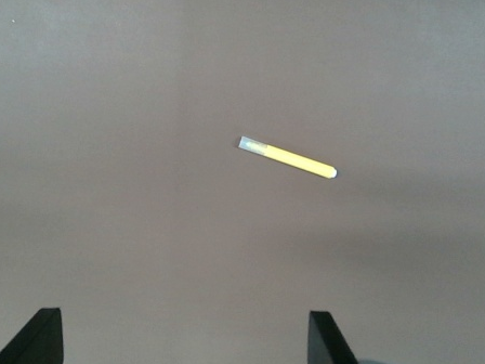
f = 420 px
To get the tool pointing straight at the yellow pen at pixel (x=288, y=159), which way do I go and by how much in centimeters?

10.6 cm to the right, then 2.7 cm up

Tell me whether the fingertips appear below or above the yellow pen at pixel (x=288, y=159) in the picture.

below

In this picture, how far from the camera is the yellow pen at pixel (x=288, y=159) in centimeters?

54.5 cm

